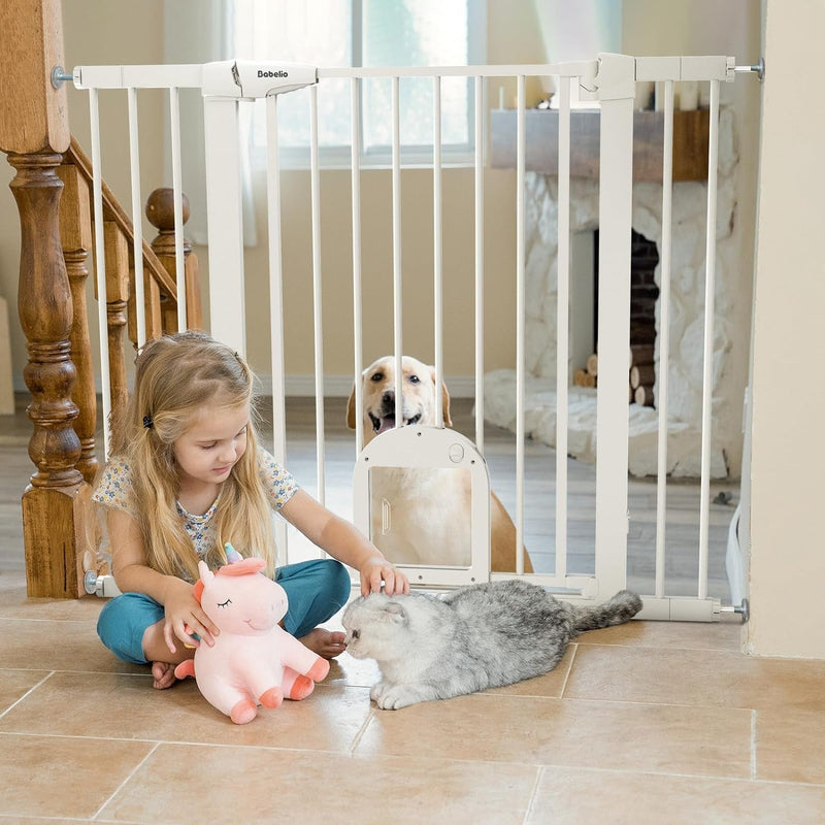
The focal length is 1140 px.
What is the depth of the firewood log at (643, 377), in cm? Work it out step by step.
Edges: (636, 365), (636, 389)
True size ≈ 10.3 cm
Apparent size = 389 − 365 = 24 px
Distance from the camera = focal length × true size / apparent size = 1140 × 10.3 / 24 = 489.2 cm
